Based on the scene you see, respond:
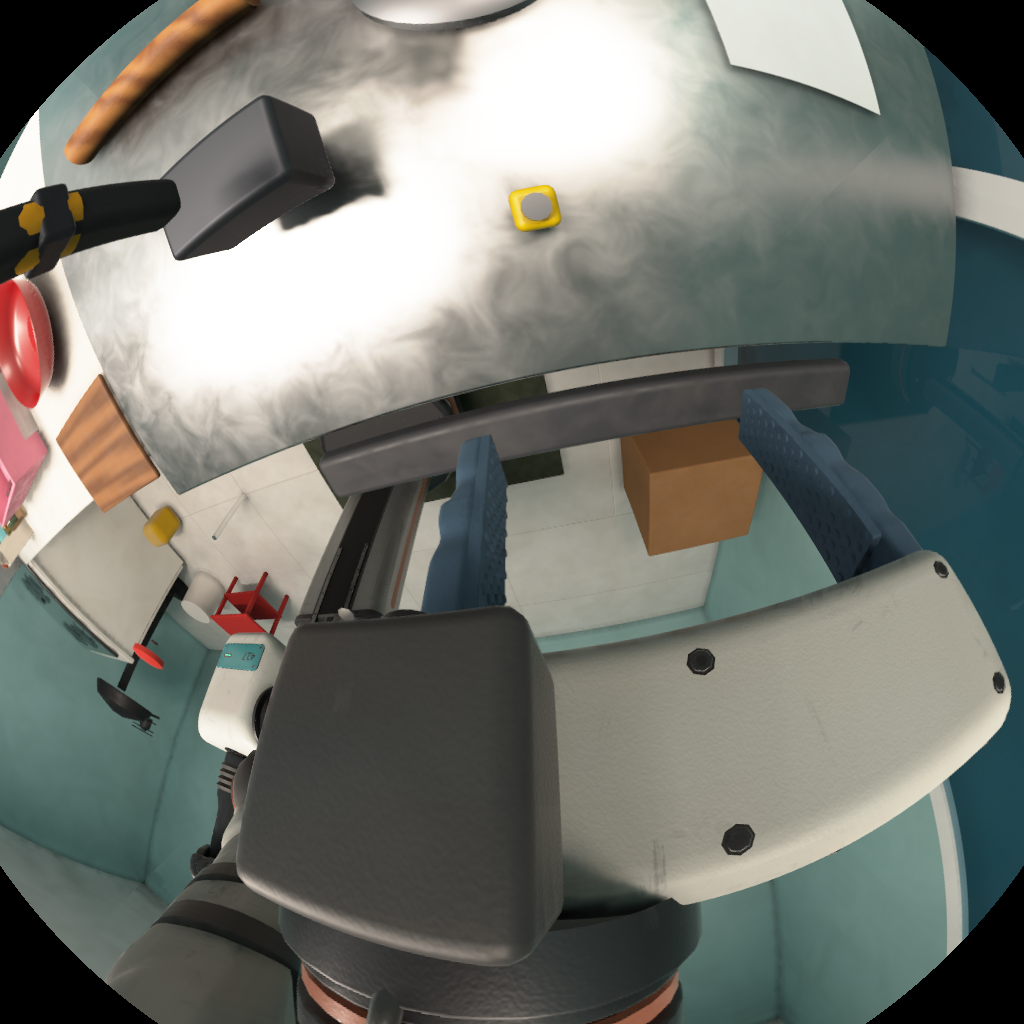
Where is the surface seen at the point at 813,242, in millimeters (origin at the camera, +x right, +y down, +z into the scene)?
(314, -281, 226)

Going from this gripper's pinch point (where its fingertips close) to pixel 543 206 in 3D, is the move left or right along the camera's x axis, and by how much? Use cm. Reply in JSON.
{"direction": "right", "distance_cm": 2.8}

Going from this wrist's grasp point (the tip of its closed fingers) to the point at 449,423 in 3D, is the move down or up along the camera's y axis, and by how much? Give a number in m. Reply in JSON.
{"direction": "up", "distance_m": 0.070}

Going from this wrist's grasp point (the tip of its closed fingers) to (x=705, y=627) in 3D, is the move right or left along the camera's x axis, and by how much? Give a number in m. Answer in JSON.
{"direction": "right", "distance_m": 0.034}

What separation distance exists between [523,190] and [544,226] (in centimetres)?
3.5

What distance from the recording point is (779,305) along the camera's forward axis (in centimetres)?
28.2

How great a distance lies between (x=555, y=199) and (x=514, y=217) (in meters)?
0.036

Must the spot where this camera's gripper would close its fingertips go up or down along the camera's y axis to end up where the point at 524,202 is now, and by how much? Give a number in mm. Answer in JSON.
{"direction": "up", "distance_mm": 211}

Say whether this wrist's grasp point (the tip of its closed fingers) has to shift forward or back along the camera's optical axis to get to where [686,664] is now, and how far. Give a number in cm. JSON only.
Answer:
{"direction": "back", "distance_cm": 9.0}

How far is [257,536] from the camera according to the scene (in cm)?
182.5

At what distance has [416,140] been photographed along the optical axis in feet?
0.645

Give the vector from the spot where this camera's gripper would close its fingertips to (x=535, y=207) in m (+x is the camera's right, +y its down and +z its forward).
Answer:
(0.022, -0.208, 0.081)

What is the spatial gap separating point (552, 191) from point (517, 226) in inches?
1.62

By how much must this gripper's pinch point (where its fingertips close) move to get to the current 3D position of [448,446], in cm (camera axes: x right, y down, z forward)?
(-6.2, -4.8, 24.7)

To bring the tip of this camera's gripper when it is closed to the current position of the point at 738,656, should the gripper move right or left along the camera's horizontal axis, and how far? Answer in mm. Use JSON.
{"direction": "right", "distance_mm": 36}

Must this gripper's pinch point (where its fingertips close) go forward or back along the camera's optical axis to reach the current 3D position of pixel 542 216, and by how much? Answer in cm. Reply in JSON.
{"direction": "forward", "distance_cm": 8.6}

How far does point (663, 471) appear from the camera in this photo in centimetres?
106.0

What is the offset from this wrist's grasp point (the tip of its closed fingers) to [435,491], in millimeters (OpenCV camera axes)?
(-330, -70, 1476)

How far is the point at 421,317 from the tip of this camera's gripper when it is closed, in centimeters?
25.1

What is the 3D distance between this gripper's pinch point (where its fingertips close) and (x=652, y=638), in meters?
0.095
